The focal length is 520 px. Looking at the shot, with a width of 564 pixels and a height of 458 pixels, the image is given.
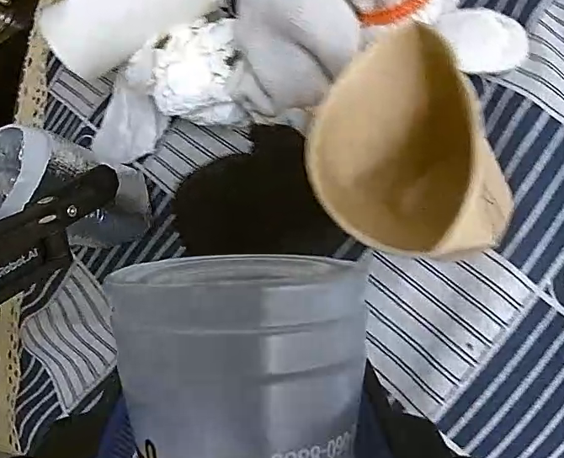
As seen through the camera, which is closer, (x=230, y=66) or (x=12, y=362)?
(x=230, y=66)

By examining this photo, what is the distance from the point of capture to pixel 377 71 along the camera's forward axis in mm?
176

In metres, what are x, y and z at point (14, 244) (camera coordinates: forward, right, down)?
(0.170, -0.096, 0.005)

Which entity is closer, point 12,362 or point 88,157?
point 88,157

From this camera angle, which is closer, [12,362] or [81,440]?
[81,440]

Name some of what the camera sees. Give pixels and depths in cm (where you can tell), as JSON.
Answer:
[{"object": "clear plastic cup", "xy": [237, 429]}, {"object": "brown cup", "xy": [413, 143], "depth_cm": 18.7}]

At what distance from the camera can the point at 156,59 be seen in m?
0.266

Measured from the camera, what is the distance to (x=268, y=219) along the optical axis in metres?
0.225

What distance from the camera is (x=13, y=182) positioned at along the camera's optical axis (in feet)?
0.771

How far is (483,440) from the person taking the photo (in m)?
0.198

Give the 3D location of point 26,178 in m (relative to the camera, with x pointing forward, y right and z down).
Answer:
(0.215, -0.116, -0.024)

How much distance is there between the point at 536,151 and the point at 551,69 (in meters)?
0.045

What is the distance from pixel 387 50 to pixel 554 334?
136 millimetres

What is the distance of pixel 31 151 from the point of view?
21.7cm

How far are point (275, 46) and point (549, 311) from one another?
174mm

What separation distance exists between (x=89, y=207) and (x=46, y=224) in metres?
0.039

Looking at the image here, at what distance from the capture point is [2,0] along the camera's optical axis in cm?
44.7

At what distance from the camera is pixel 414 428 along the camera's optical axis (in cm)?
9.3
